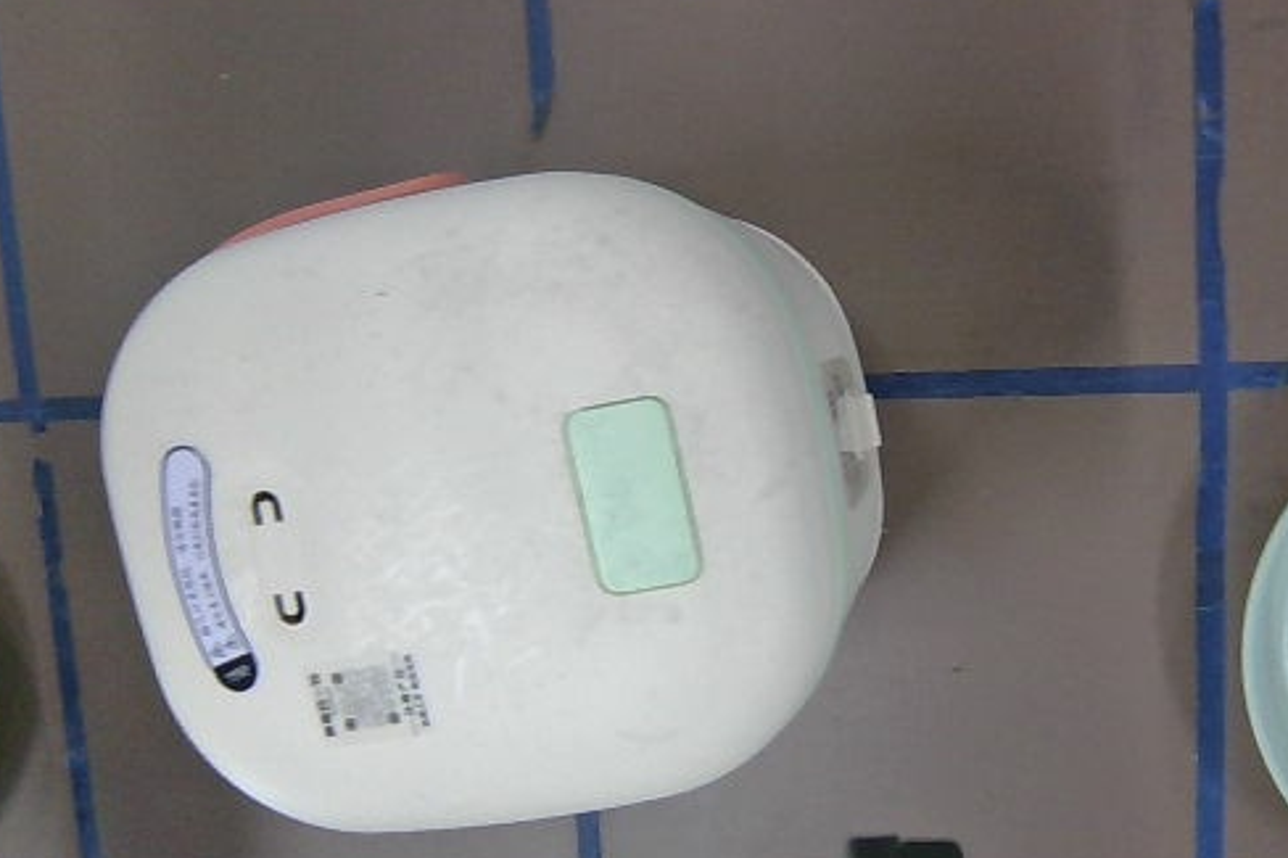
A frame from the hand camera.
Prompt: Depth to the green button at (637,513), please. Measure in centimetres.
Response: 29.0 centimetres, roughly.

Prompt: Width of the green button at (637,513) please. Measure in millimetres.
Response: It measures about 25 millimetres.

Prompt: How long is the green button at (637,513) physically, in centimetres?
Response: My estimate is 4.4 centimetres.

